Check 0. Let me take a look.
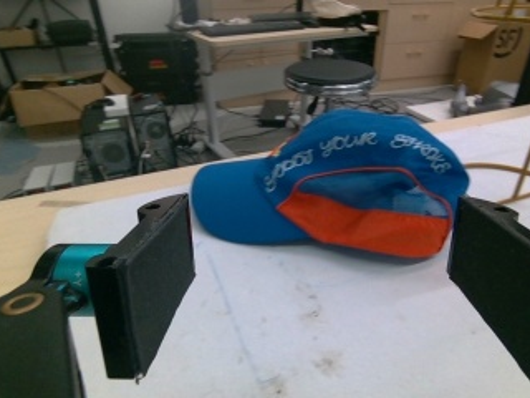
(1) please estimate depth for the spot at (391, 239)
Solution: About 286 millimetres.
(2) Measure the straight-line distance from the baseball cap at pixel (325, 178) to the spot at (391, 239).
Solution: About 76 millimetres.
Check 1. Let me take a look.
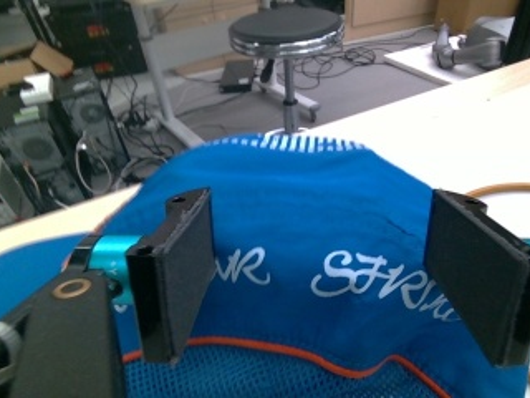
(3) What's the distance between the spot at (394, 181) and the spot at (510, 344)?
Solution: About 76 millimetres.
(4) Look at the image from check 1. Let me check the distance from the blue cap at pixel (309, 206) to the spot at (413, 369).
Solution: About 60 millimetres.
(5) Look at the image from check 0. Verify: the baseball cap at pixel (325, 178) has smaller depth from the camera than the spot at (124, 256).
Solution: Nope.
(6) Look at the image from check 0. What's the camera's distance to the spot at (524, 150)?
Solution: About 470 millimetres.
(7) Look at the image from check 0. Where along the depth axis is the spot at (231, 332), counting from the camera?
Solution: About 249 millimetres.
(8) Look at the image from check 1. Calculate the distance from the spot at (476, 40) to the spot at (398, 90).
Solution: About 527 millimetres.
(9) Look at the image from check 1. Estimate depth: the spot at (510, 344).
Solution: About 64 millimetres.
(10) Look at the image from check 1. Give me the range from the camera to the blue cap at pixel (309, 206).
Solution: About 109 millimetres.
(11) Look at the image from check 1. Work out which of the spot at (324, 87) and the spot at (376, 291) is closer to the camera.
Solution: The spot at (376, 291).
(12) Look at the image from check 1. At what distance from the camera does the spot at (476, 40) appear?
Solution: About 1913 millimetres.
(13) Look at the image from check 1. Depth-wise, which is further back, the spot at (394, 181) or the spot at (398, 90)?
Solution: The spot at (398, 90).
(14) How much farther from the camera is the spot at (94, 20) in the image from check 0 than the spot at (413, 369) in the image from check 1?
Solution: 2401 millimetres.
